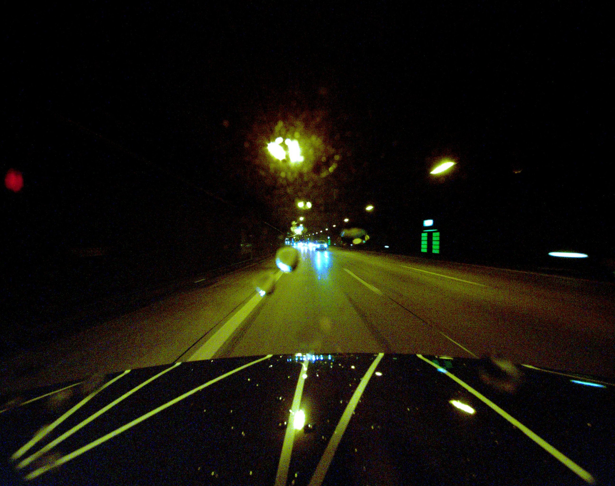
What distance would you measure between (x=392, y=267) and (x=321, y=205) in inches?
350

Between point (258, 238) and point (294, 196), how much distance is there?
880 cm

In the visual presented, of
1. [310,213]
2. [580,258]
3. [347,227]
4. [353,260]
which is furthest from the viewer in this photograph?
[347,227]

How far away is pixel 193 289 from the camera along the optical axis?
8026 millimetres

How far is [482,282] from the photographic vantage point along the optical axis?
8462mm

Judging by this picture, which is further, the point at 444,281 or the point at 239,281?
the point at 239,281

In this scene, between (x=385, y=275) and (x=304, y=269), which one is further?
(x=304, y=269)

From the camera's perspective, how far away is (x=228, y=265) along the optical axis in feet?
46.8

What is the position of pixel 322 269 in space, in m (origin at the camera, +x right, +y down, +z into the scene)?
(0.85, 1.51, 13.58)

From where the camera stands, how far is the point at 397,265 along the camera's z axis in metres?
14.4

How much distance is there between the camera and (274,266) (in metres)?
16.2

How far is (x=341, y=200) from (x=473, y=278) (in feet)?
33.3

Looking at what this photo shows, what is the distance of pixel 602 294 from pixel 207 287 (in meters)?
12.9

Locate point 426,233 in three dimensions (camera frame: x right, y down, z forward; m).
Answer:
(10.67, -1.09, 19.48)

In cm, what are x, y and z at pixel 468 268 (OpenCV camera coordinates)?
(917, 131, 1235)

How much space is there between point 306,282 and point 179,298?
183 inches

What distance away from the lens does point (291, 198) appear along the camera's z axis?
16.4m

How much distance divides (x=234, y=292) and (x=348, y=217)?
22418mm

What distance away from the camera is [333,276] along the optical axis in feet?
35.5

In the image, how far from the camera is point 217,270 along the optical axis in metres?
12.5

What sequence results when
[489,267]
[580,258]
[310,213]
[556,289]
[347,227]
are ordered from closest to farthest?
[556,289] < [580,258] < [489,267] < [310,213] < [347,227]

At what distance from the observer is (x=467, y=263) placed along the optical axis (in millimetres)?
13682

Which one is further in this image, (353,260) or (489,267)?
(353,260)
